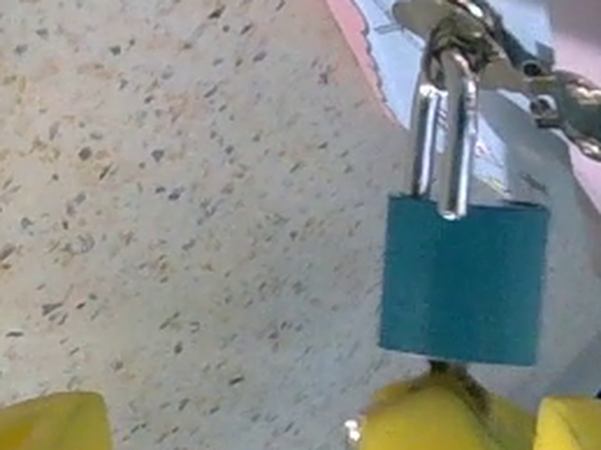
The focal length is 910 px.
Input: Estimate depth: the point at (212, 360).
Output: 0.222 m
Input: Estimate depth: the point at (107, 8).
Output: 0.133 m
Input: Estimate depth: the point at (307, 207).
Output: 0.211 m
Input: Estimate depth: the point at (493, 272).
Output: 0.138 m
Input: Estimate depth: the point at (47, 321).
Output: 0.168 m
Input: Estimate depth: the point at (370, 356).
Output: 0.295 m
